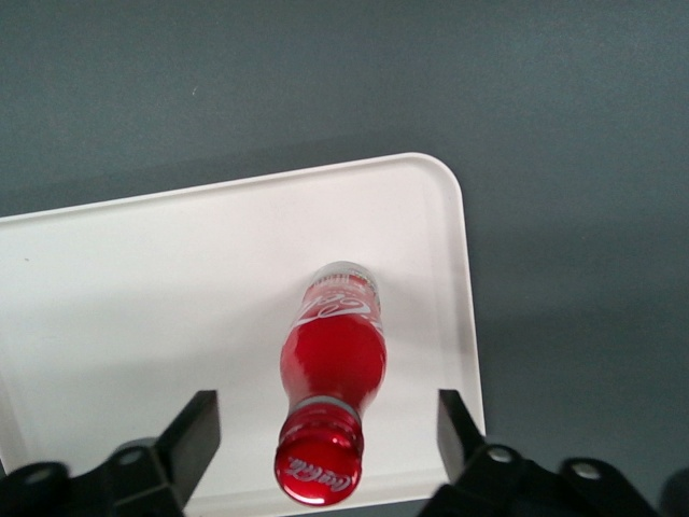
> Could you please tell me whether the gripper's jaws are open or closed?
Open
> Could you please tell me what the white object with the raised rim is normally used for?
Holding or carrying items
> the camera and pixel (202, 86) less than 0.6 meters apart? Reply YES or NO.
YES
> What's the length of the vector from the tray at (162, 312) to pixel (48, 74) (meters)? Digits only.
0.182
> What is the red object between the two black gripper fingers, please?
A Coca-Cola bottle
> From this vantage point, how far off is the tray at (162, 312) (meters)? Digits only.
0.313
